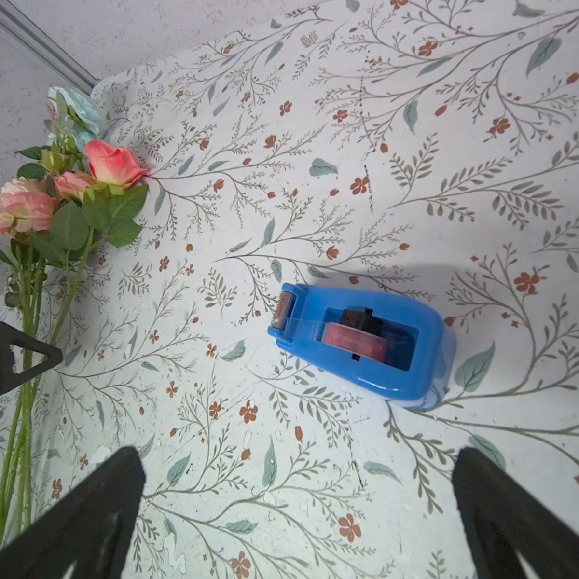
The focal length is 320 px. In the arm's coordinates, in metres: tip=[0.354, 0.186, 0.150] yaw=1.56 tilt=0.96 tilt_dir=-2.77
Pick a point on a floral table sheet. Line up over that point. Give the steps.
Floral table sheet: pixel (485, 159)
Going straight down, the gripper lands at: (402, 449)
Error right in the picture ≈ 0.080 m
Error up in the picture ≈ 0.182 m
Picture right, in the arm's axes = (cos(yaw), sin(yaw)) = (cos(1.56), sin(1.56)) = (0.011, 1.000)
Picture up, in the arm's axes = (-sin(yaw), cos(yaw)) = (-1.000, 0.011)
Move = error right * picture right + error up * picture up = 0.080 * (0.011, 1.000) + 0.182 * (-1.000, 0.011) = (-0.181, 0.082) m
Goal = tip + move = (0.354, 0.186) + (-0.181, 0.082) = (0.173, 0.268) m
Length of the move = sqrt((-0.181)^2 + 0.082^2) = 0.199 m
Already lined up (within 0.02 m)? 0.199 >= 0.02, so no
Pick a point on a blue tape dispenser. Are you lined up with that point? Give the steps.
Blue tape dispenser: pixel (376, 338)
Going straight down, the gripper lands at: (402, 449)
Error right in the picture ≈ 0.002 m
Error up in the picture ≈ 0.055 m
Picture right, in the arm's axes = (cos(yaw), sin(yaw)) = (cos(1.56), sin(1.56)) = (0.011, 1.000)
Picture up, in the arm's axes = (-sin(yaw), cos(yaw)) = (-1.000, 0.011)
Move = error right * picture right + error up * picture up = 0.002 * (0.011, 1.000) + 0.055 * (-1.000, 0.011) = (-0.055, 0.003) m
Goal = tip + move = (0.354, 0.186) + (-0.055, 0.003) = (0.299, 0.189) m
Length of the move = sqrt((-0.055)^2 + 0.003^2) = 0.055 m
Lined up (within 0.02 m)? 0.055 >= 0.02, so no
